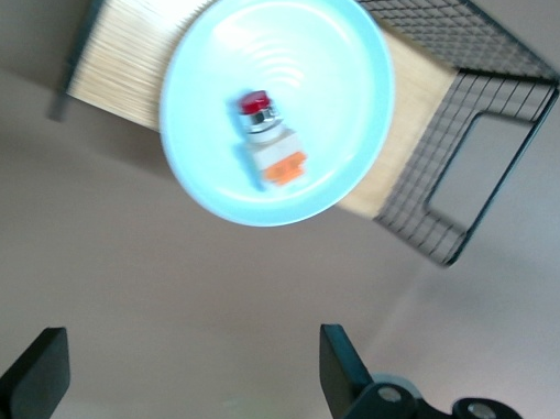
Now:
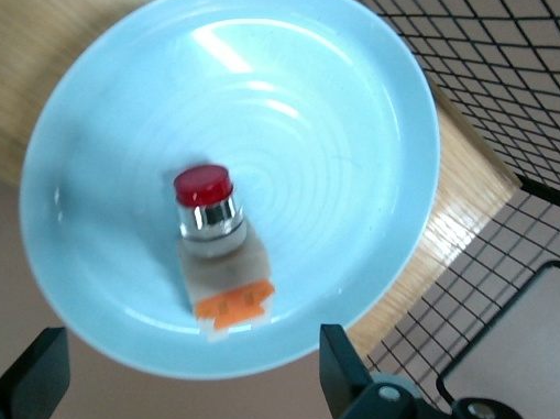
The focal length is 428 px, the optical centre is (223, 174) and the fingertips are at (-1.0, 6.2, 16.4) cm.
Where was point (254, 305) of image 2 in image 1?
[297, 168]
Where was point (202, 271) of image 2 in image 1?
[262, 151]
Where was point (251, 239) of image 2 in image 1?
[287, 127]
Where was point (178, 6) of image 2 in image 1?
[223, 7]
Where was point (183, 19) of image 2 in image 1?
[226, 14]
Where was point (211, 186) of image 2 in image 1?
[258, 100]
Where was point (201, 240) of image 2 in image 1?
[258, 132]
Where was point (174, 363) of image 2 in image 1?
[256, 217]
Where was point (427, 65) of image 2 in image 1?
[370, 7]
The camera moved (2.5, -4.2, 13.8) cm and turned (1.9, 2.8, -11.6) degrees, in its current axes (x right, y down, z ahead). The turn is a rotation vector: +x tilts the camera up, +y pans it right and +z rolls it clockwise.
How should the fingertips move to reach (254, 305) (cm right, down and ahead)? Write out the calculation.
Same point in image 1: (297, 168)
Lens distortion: small
Without the rotation = (297, 168) rotated by (-1.9, -2.8, 11.6) degrees = (274, 195)
Parallax in y = 195 − 305 = -110 px
Pixels from centre = 195 − 174 = 21 px
Depth = (focal length × move down − pixels from centre × move ahead) ÷ parallax = (428 × (-4.2) − 21 × 13.8) ÷ (-110) = (-1797.6 − 289.8) ÷ (-110) = -2087.4 ÷ (-110) = 19.0 cm
Right of the camera = (x − centre x) × depth ÷ focal length = (254 − 223) × 19.0 ÷ 428 = 1.4 cm
Down from the camera = (y − centre y) × depth ÷ focal length = (305 − 174) × 19.0 ÷ 428 = 5.8 cm
Offset = (right, down, depth) − fingertips = (1.4, 5.8, 19.0) − (-1.0, 6.2, 16.4) = (2.4, -0.4, 2.6) cm
Between the fingers? no
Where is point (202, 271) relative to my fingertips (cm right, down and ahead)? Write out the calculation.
Same point in image 1: (262, 151)
Lens distortion: small
Without the rotation = (262, 151) rotated by (-1.9, -2.8, 11.6) degrees = (243, 171)
Parallax in y = 171 − 271 = -100 px
Pixels from centre = 171 − 174 = -3 px
Depth = (focal length × move down − pixels from centre × move ahead) ÷ parallax = (428 × (-4.2) − (-3) × 13.8) ÷ (-100) = (-1797.6 − (-41.4)) ÷ (-100) = -1756.2 ÷ (-100) = 17.6 cm
Right of the camera = (x − centre x) × depth ÷ focal length = (202 − 223) × 17.6 ÷ 428 = -0.9 cm
Down from the camera = (y − centre y) × depth ÷ focal length = (271 − 174) × 17.6 ÷ 428 = 4.0 cm
Offset = (right, down, depth) − fingertips = (-0.9, 4.0, 17.6) − (-1.0, 6.2, 16.4) = (0.1, -2.2, 1.2) cm
Between the fingers? no
